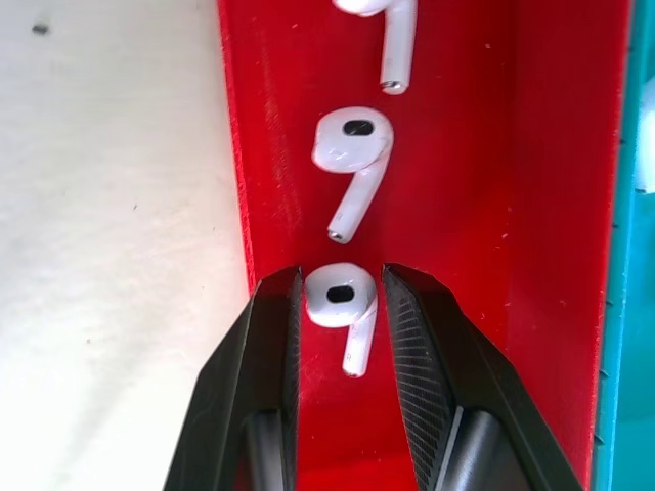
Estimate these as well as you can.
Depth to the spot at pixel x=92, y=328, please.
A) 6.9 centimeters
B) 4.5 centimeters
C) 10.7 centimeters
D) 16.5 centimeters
C)
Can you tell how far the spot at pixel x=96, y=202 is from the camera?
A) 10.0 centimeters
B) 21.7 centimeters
A)
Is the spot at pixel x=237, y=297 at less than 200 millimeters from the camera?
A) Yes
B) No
A)
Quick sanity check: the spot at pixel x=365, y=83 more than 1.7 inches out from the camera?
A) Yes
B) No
A)
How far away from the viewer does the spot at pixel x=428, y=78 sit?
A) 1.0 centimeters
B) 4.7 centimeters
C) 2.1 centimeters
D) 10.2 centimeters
D)
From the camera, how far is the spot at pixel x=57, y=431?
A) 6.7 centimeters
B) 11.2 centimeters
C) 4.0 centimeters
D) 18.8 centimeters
B)
